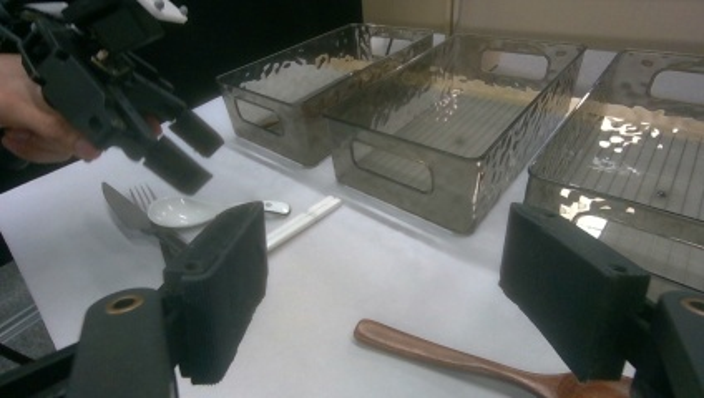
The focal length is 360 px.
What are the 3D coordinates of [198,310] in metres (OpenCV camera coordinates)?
(-0.027, 0.020, 0.064)

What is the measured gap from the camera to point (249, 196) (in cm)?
37.6

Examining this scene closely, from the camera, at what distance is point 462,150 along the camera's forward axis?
39.0 cm

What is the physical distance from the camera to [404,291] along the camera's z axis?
0.864ft

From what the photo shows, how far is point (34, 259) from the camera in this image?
338 millimetres

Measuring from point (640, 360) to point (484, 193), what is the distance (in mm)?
224

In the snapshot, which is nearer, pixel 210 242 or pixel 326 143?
pixel 210 242

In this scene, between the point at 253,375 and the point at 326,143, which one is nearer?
the point at 253,375

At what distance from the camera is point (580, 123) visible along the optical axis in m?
0.313

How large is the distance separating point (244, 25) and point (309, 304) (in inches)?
25.39

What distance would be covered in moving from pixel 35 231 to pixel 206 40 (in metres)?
0.442

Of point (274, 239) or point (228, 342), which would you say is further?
point (274, 239)

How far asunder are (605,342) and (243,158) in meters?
0.416

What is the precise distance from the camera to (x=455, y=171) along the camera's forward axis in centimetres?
26.2

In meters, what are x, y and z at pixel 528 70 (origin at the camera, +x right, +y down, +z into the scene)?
(0.214, -0.156, 0.433)

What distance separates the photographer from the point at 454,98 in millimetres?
483

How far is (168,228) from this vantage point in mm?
342

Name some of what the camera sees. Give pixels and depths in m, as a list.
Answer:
- brown wooden spoon (447, 352): 0.214 m
